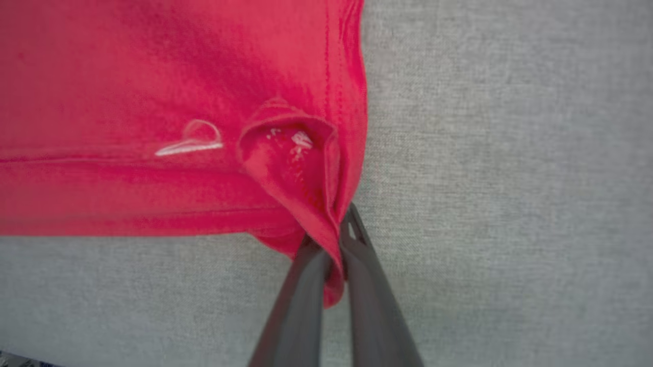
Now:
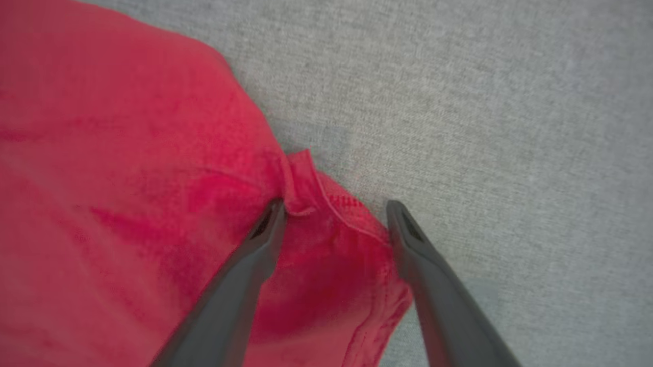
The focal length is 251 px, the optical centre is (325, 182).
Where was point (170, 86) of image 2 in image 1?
out of view
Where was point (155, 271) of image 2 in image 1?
[144, 38]
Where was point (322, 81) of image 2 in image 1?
out of view
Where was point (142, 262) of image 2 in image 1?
[131, 31]
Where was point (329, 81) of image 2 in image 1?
out of view
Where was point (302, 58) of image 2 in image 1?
out of view
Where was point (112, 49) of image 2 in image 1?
out of view
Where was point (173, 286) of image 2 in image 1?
[162, 48]
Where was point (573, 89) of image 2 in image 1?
out of view
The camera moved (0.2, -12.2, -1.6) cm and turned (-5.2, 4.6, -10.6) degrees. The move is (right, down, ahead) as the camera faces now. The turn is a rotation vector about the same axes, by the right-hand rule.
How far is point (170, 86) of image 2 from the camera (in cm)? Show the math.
Same point in image 1: out of view, so can't triangulate
Depth ≈ 9.0 cm
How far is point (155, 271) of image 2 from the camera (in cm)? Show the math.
Same point in image 1: (144, 38)
Lens distortion: small
Without the rotation = (144, 38) rotated by (5.2, -4.6, 10.6) degrees = (134, -42)
Disparity in y = -42 - 271 = -313 px
Pixels from centre = -42 - 182 = -224 px
Depth = (focal length · move down - pixels from centre · move ahead) / disparity = (251 · (-12.2) - (-224) · (-1.6)) / (-313) = (-3062.2 - 358.4) / (-313) = -3420.6 / (-313) = 10.9 cm
